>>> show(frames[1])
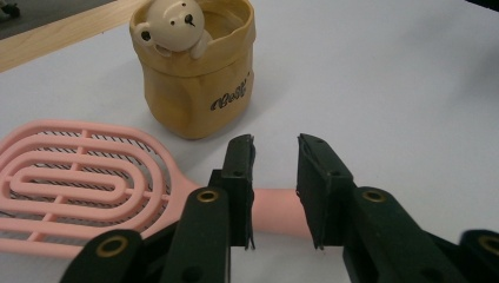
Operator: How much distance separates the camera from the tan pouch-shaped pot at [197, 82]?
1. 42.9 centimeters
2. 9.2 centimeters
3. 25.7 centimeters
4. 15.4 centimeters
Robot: 4. 15.4 centimeters
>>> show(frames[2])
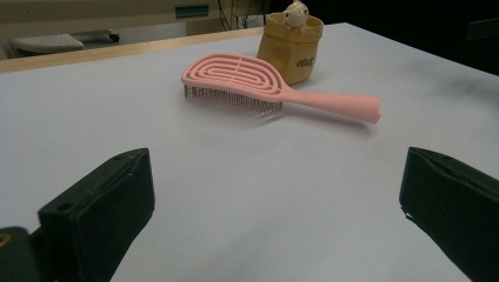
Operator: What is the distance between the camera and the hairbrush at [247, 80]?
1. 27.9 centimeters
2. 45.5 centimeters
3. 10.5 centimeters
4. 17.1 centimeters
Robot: 1. 27.9 centimeters
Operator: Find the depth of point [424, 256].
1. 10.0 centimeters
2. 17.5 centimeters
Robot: 2. 17.5 centimeters
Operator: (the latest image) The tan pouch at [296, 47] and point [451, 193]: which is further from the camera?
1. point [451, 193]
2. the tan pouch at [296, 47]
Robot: 2. the tan pouch at [296, 47]
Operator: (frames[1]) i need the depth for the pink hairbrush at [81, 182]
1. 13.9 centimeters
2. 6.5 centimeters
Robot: 1. 13.9 centimeters
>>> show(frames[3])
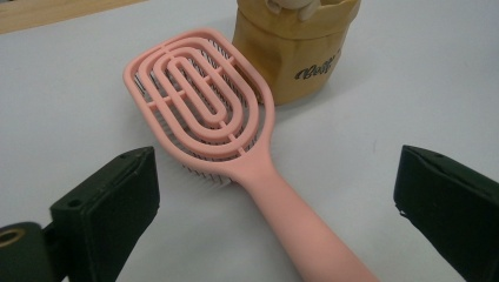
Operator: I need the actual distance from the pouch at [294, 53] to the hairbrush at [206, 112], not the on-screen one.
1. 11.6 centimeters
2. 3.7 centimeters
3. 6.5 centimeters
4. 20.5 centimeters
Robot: 3. 6.5 centimeters
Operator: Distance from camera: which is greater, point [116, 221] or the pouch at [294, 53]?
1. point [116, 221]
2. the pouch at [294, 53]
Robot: 2. the pouch at [294, 53]
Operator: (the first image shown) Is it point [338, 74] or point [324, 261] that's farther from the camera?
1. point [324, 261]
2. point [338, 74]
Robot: 2. point [338, 74]
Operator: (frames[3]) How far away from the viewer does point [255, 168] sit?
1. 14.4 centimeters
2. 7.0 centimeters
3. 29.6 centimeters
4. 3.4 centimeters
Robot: 1. 14.4 centimeters
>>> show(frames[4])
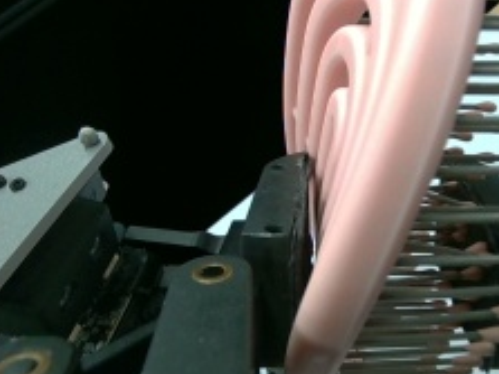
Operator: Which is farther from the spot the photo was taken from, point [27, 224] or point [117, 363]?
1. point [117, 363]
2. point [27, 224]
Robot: 2. point [27, 224]
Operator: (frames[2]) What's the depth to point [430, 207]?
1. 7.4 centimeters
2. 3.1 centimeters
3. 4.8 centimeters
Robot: 1. 7.4 centimeters
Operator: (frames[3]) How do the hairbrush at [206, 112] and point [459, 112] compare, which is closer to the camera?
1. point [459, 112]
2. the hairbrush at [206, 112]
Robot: 2. the hairbrush at [206, 112]
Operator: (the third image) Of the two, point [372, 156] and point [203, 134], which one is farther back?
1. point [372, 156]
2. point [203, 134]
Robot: 1. point [372, 156]
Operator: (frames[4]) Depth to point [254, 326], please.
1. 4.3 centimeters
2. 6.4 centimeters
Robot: 2. 6.4 centimeters
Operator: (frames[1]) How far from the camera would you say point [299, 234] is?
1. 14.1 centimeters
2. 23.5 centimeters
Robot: 1. 14.1 centimeters
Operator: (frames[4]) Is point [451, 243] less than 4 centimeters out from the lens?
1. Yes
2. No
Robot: 2. No
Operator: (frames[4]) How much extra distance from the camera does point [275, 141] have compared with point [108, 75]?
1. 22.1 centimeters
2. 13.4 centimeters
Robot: 1. 22.1 centimeters
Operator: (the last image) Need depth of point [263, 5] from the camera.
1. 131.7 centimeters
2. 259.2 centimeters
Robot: 1. 131.7 centimeters
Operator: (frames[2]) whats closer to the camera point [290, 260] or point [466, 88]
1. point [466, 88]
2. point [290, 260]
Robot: 2. point [290, 260]
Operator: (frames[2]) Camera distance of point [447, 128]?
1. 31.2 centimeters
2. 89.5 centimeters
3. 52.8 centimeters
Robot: 1. 31.2 centimeters
